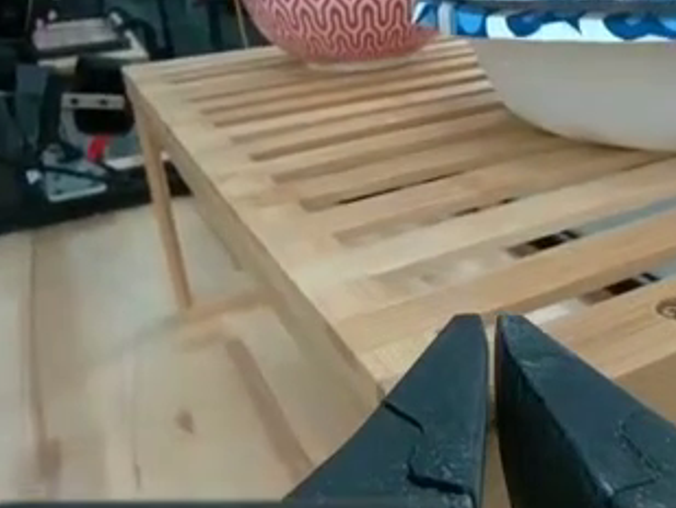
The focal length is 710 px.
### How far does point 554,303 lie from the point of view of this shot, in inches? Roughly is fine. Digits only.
5

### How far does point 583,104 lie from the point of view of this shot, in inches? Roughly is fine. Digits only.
8

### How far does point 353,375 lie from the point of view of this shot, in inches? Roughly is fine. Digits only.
5

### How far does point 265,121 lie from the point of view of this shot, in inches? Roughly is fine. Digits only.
11

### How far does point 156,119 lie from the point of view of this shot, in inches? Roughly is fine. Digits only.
13

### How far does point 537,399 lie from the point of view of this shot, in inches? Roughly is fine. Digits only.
3

